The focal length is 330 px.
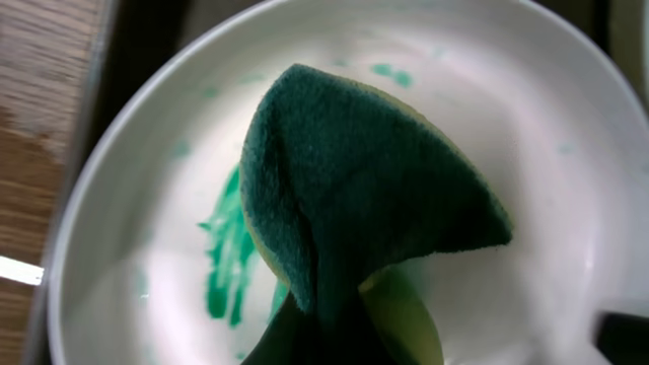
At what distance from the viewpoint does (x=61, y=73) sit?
89mm

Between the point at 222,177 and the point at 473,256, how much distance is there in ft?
0.294

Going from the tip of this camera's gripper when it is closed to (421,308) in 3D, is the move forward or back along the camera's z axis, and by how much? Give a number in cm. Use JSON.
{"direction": "forward", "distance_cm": 2.1}

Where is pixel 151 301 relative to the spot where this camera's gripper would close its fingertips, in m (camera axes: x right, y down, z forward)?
(-0.052, 0.002, 0.004)

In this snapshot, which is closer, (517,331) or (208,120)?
(208,120)

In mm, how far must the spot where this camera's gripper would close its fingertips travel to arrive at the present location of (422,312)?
42

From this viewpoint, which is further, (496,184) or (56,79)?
(496,184)

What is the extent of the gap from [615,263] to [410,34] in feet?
0.346

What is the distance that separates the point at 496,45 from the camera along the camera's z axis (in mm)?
104

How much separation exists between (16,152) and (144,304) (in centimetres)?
5.5

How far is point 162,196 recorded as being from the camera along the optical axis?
0.314 feet

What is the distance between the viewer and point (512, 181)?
0.117 m

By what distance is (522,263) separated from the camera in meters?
0.122

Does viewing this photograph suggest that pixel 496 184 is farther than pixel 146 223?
Yes

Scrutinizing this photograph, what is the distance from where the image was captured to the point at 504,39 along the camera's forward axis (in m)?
0.103

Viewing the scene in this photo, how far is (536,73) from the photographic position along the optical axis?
0.347ft

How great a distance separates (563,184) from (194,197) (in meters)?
0.124

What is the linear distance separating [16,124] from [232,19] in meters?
0.066

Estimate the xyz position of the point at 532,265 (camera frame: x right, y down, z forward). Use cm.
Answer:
(7.8, 3.0, 12.2)

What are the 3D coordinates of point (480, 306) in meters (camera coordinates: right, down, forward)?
(0.057, 0.045, 0.121)

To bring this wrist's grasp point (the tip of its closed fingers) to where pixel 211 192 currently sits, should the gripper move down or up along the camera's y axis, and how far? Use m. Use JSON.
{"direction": "up", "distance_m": 0.031}

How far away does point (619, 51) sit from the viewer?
116 mm

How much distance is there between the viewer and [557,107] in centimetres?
10.9

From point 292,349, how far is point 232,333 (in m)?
0.055

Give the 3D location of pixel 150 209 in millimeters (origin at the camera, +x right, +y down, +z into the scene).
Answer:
(-51, 7, 95)
